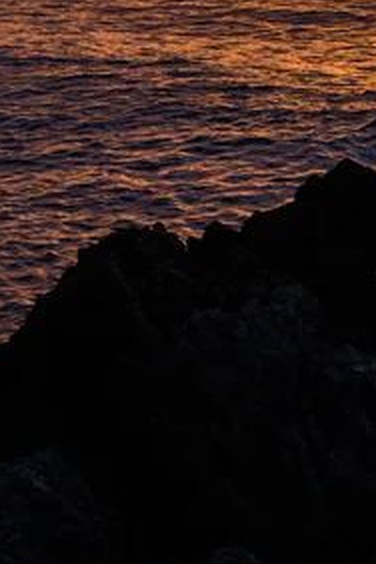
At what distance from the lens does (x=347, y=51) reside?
62140mm

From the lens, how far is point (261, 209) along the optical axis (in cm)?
3941

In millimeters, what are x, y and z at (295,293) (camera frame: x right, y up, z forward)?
(1655, -169, 21863)

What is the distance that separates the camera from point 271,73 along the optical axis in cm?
5701

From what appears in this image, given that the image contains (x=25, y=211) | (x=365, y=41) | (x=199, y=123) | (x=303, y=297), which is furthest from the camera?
(x=365, y=41)

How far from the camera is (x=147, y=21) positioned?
68.0 metres

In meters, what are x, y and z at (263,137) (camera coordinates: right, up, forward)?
(2.50, 4.84, 47.06)

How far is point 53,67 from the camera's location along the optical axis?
191ft

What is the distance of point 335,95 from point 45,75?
11823 mm

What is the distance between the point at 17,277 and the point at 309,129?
53.7 feet

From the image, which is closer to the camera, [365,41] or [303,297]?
[303,297]

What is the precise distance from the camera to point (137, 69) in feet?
190

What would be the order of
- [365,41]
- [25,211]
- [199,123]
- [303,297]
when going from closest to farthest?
[303,297] → [25,211] → [199,123] → [365,41]

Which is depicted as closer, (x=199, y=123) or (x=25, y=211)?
(x=25, y=211)

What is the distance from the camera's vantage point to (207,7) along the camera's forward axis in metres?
71.3

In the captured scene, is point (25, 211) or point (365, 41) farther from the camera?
point (365, 41)

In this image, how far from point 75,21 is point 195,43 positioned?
8.23m

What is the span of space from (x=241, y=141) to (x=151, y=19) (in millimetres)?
23666

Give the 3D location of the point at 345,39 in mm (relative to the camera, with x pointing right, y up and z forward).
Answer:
(7251, 11226, 64850)

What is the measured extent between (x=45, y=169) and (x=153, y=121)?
249 inches

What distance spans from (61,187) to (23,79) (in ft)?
48.5

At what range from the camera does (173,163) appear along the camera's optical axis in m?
44.5

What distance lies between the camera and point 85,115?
1981 inches
